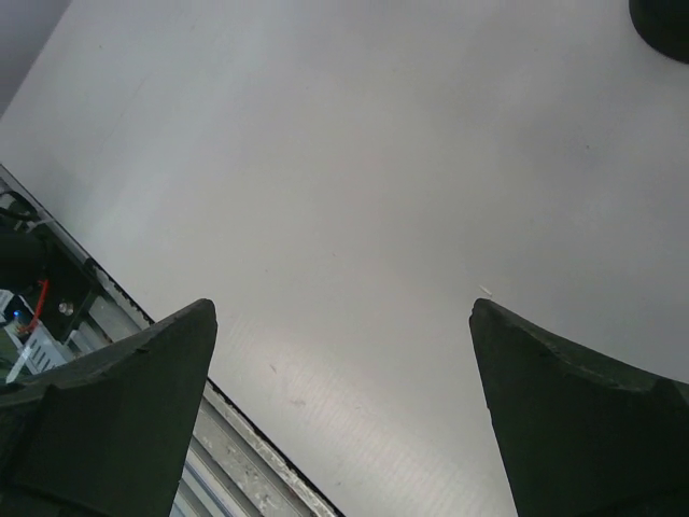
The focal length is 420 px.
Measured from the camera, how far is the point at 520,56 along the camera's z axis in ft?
0.99

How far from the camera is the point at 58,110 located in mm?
518

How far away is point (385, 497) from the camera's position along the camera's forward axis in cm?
27.4

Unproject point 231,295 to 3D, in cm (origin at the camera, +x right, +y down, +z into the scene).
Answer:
(-9.8, 3.2, 35.6)

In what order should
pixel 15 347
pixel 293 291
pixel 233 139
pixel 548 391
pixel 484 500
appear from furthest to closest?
pixel 15 347 > pixel 233 139 > pixel 293 291 > pixel 484 500 > pixel 548 391

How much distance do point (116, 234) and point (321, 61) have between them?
10.49 inches

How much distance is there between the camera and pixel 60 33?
55.4cm

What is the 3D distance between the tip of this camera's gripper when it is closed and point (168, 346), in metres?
0.06

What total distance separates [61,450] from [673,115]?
1.093 ft

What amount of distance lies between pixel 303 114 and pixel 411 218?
142mm

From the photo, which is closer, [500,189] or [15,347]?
[500,189]

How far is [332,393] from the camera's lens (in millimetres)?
303

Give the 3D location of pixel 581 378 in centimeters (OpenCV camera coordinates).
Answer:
(4.5, 2.3, 8.0)

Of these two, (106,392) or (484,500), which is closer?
(106,392)

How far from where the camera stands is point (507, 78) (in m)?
0.30

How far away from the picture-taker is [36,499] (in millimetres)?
66

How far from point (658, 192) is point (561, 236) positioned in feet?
0.20

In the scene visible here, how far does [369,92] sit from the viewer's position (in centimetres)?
34.6

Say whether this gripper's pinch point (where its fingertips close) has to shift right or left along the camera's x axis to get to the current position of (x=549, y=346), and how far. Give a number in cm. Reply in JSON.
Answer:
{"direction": "right", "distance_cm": 4.9}

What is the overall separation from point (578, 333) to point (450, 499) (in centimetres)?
12.9

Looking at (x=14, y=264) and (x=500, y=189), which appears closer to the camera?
(x=500, y=189)

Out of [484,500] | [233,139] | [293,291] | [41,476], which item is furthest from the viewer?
[233,139]

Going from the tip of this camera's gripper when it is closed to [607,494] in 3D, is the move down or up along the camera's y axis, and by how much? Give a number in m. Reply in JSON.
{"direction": "down", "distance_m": 0.025}

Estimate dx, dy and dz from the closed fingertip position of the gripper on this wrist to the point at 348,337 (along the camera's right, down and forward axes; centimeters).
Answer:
(0.2, 4.1, 15.8)

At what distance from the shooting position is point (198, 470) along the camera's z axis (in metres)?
0.33

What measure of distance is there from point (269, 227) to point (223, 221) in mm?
51

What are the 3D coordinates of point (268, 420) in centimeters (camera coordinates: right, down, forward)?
(-6.0, 12.3, 31.8)
